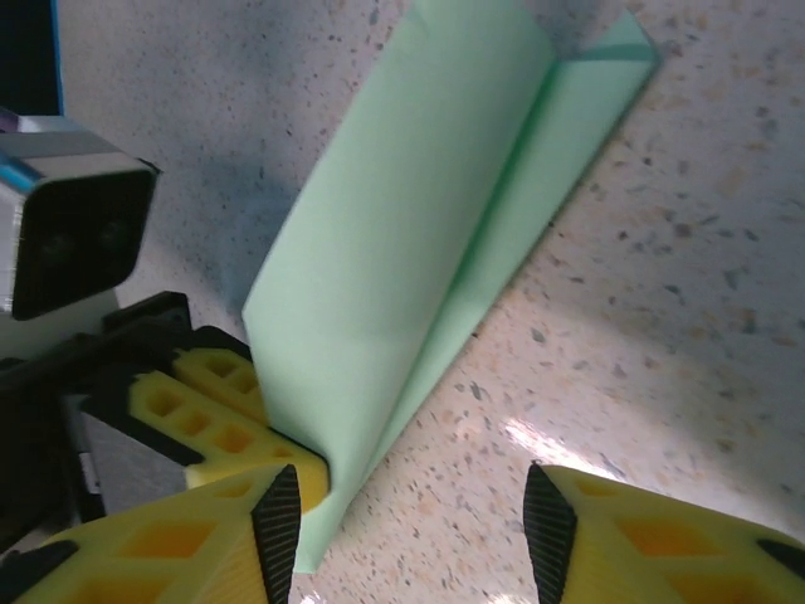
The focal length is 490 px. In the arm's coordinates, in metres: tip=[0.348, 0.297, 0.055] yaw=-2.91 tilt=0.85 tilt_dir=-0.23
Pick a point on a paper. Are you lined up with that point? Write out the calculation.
Paper: pixel (468, 135)
Spot straight below the gripper: (541, 426)
Gap right in the picture ~ -0.006 m
Gap up in the picture ~ 0.070 m
Picture right, in the arm's axes = (cos(yaw), sin(yaw)) = (cos(-2.91), sin(-2.91)) = (-0.973, -0.230)
Picture up, in the arm's axes = (-sin(yaw), cos(yaw)) = (0.230, -0.973)
Move = gap right * picture right + gap up * picture up = -0.006 * (-0.973, -0.230) + 0.070 * (0.230, -0.973) = (0.022, -0.067) m
Target = tip + move = (0.348, 0.297) + (0.022, -0.067) = (0.370, 0.230) m
Distance to move = sqrt(0.022**2 + (-0.067)**2) = 0.071 m
Lined up (within 0.02 m)? 0.071 >= 0.02, so no
